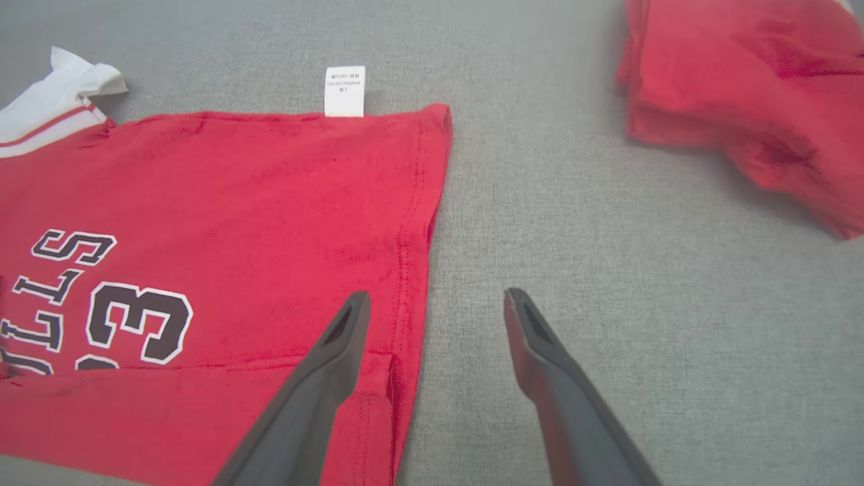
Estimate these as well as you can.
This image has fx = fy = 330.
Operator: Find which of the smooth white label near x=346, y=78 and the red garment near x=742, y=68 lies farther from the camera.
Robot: The smooth white label
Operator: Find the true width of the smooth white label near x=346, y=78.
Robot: About 2.6cm
